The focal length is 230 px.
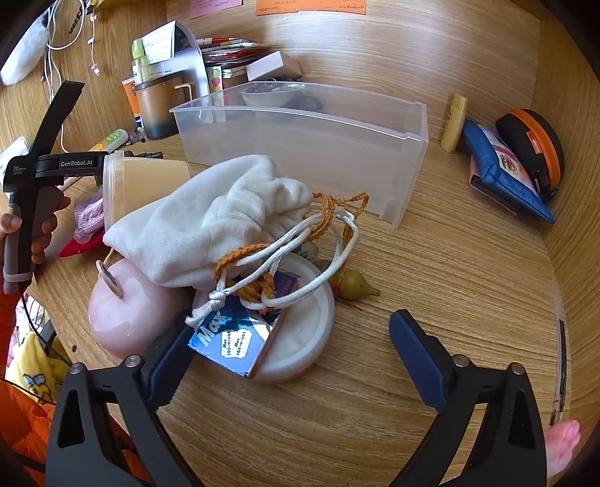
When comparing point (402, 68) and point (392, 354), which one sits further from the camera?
point (402, 68)

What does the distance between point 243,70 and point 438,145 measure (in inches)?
14.09

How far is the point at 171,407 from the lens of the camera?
86mm

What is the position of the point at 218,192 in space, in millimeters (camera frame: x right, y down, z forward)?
(-35, -26, 99)

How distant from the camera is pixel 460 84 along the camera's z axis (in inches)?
9.15

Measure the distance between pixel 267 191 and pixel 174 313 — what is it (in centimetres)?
7.3

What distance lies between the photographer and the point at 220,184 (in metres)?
0.100

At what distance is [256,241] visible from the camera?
95mm

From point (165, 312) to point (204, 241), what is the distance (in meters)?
0.044

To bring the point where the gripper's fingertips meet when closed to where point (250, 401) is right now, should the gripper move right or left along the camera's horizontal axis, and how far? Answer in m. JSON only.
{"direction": "left", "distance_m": 0.023}

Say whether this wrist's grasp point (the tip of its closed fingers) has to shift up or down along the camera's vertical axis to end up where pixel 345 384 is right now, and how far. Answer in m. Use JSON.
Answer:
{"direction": "down", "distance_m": 0.031}

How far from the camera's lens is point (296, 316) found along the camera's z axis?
0.317 feet

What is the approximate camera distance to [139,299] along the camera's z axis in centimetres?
8.9

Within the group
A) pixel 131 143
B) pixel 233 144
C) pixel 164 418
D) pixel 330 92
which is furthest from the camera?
pixel 131 143

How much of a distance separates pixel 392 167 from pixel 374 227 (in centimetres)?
5.0

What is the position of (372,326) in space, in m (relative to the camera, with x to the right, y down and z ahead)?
(0.043, 0.043, 0.121)

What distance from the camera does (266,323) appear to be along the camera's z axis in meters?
0.088

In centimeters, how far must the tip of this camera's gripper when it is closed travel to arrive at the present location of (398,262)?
7.9

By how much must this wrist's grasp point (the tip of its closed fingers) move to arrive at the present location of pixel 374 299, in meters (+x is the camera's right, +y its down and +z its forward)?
(0.046, -0.006, 0.003)

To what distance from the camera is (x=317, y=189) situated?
200mm

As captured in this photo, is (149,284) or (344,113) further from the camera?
(344,113)

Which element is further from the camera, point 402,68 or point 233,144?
point 402,68

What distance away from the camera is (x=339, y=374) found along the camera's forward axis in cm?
10.3

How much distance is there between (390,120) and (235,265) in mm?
274

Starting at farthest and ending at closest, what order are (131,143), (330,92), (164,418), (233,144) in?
1. (131,143)
2. (330,92)
3. (233,144)
4. (164,418)

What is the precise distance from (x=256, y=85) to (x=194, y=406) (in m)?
0.388

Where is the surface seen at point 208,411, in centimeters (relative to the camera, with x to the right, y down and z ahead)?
(-4.3, 8.0, 8.8)
